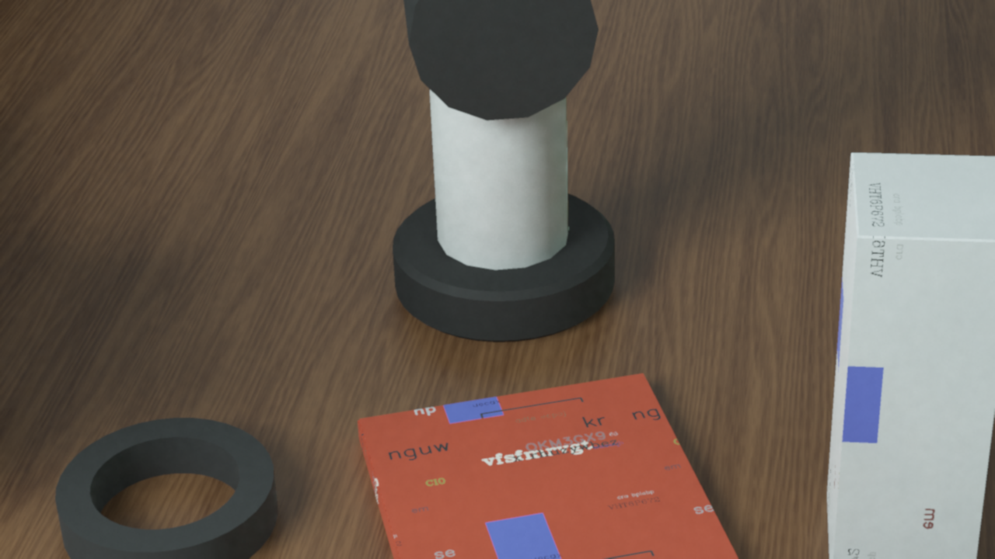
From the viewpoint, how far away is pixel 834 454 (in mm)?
990

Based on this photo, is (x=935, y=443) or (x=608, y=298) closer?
(x=935, y=443)

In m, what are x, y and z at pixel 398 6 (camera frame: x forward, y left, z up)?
(1.571, 0.077, 0.211)

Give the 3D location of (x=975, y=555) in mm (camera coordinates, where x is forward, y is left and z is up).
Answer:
(960, -226, -131)

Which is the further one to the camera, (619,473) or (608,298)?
(608,298)

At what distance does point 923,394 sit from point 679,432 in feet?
0.68

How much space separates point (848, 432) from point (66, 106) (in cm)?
72.2

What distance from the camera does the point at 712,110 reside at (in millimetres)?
1409

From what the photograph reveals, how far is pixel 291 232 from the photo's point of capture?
1.29 meters

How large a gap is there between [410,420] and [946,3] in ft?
2.17

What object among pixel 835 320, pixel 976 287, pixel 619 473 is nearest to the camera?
pixel 976 287

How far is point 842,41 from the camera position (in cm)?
149.4

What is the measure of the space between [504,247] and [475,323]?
0.05m

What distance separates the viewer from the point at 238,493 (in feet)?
3.36

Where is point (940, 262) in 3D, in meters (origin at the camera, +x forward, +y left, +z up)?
(0.876, -0.191, 0.008)

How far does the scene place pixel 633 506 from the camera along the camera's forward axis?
3.356 ft

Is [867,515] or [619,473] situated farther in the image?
[619,473]

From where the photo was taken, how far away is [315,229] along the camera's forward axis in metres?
1.29

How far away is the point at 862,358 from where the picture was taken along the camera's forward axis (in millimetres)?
907

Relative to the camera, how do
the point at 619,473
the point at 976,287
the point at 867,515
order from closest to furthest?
the point at 976,287 → the point at 867,515 → the point at 619,473

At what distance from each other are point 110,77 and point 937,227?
77.7 cm

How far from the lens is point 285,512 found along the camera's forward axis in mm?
1049

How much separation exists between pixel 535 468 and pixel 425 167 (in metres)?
0.35
